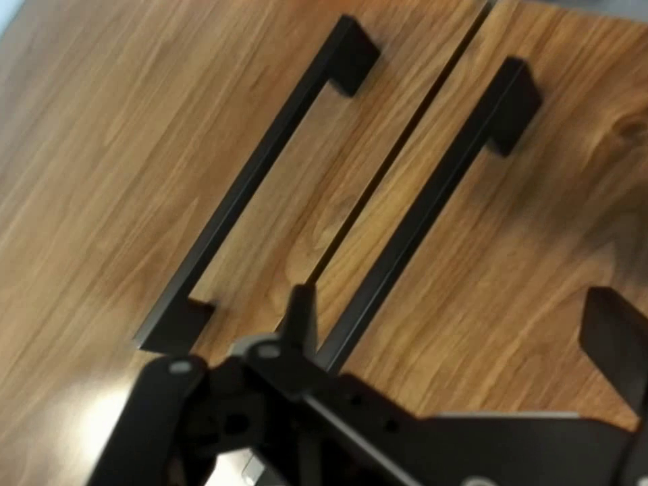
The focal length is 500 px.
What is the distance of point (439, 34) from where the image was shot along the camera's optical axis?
278mm

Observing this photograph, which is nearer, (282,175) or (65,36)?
(282,175)

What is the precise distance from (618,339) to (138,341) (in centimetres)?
23.1

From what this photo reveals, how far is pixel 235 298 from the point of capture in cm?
29.4

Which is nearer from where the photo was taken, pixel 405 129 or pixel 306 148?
pixel 405 129

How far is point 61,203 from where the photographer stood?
0.430m

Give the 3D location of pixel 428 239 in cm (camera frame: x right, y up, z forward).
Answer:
(5.1, 0.1, 24.0)

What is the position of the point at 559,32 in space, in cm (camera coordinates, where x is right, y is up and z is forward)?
(11.7, 10.4, 23.9)

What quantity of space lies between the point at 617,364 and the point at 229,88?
30.9cm

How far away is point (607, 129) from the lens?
0.696 ft

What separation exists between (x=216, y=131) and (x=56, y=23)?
1.091 feet

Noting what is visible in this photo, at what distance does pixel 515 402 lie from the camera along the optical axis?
19.6 centimetres

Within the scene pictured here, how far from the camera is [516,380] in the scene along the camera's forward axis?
0.651 feet

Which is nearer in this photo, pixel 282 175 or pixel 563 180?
pixel 563 180

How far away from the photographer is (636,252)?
19.0 centimetres

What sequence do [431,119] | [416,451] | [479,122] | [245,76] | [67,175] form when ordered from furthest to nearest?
1. [67,175]
2. [245,76]
3. [431,119]
4. [479,122]
5. [416,451]

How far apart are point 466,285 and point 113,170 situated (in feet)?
1.000

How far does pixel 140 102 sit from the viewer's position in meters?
0.416

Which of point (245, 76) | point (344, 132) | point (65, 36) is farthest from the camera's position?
point (65, 36)

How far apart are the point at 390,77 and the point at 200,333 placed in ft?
0.615

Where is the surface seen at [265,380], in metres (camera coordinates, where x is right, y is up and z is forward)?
(-0.012, -0.029, 0.106)

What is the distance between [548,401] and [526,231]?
0.238 ft

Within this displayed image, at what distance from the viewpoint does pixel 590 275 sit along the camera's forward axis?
0.645ft
